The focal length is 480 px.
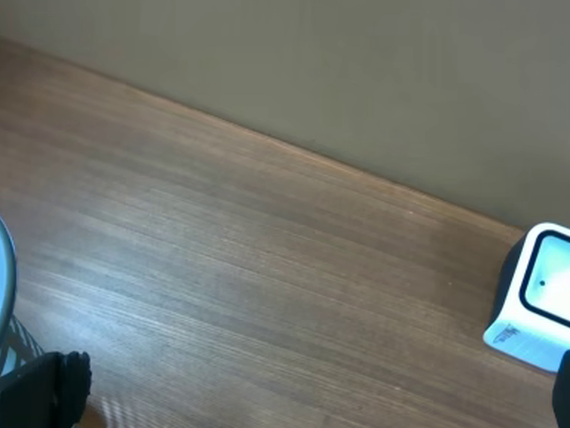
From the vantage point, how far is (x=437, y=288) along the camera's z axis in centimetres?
51.7

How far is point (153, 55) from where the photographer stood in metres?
0.589

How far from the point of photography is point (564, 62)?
1.263 ft

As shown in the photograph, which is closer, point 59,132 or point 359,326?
point 359,326

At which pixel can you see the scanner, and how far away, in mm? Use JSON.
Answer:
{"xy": [557, 296], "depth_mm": 441}

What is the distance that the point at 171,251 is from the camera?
0.528m

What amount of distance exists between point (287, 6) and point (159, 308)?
0.324 m

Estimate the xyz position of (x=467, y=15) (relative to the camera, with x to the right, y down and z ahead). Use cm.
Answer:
(15.3, -16.7, 39.0)

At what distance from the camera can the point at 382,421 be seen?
44.6cm

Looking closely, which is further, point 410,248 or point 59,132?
point 59,132

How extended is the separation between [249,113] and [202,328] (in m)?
0.269

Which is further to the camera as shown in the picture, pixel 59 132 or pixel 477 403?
pixel 59 132

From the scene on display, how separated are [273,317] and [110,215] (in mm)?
217

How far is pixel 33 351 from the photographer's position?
310 millimetres

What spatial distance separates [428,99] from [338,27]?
4.54 inches

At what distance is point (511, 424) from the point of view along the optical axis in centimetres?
44.7

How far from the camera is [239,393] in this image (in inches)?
17.90

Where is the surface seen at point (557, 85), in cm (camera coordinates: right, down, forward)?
(23.9, -11.3, 40.3)
